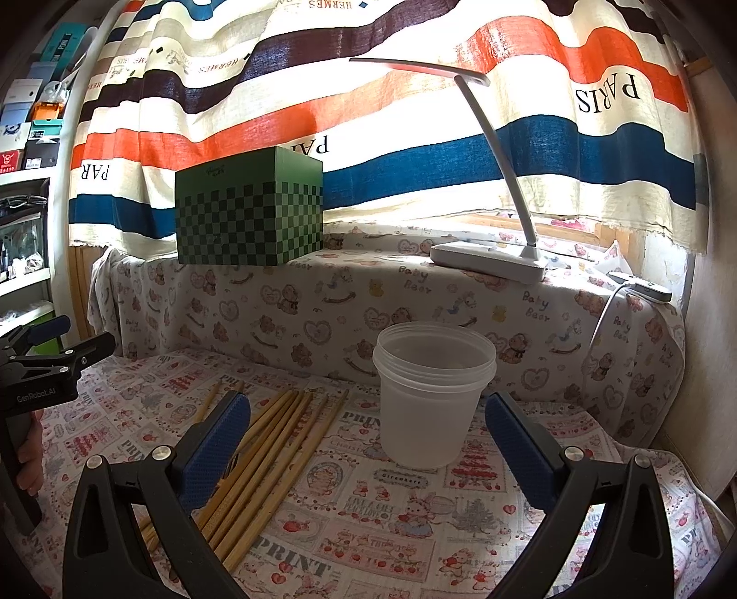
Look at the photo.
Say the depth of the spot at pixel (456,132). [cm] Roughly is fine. 31 cm, roughly.
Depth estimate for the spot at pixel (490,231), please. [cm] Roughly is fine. It's 36 cm away.
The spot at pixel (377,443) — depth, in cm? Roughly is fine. Close to 24 cm.
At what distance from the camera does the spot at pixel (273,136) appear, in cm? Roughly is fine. Around 37 cm.
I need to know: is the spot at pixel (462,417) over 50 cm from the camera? No.
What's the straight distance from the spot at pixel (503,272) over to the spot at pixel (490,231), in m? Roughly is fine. Just about 0.13 m.
